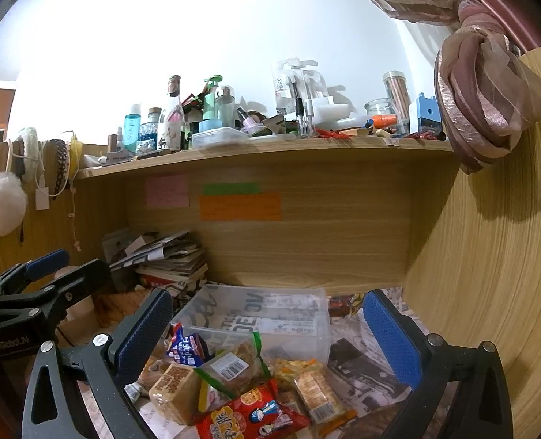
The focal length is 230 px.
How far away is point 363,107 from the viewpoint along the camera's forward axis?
463 millimetres

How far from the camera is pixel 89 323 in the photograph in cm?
33.6

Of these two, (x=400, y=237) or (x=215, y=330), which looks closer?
(x=215, y=330)

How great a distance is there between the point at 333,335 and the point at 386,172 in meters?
0.369

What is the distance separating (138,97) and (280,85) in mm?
464

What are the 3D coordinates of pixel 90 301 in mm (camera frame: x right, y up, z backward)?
(-403, -179, -358)

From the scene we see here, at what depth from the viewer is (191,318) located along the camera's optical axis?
14.78 inches

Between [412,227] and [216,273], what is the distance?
0.507m

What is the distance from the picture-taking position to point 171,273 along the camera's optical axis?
1.582 feet

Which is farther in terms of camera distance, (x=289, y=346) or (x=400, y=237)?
(x=400, y=237)

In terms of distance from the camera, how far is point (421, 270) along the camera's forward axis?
1.280 ft

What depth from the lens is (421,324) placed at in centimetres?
34.9

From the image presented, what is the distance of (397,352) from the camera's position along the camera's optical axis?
6.7cm

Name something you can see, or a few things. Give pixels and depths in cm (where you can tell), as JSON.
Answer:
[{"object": "red packet", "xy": [245, 425]}, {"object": "clear plastic box", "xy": [259, 316]}, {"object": "brown bar", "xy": [173, 389], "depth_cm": 18.9}, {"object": "barcoded bag", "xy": [234, 367], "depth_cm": 21.8}, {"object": "blue packet", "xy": [184, 348], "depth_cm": 26.8}]

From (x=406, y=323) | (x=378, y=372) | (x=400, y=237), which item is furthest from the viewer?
(x=400, y=237)

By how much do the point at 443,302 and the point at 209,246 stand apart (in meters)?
0.546

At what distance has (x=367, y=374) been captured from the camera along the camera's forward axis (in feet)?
0.852

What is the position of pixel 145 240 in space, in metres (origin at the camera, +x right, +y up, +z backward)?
(-0.325, -0.052, -0.523)
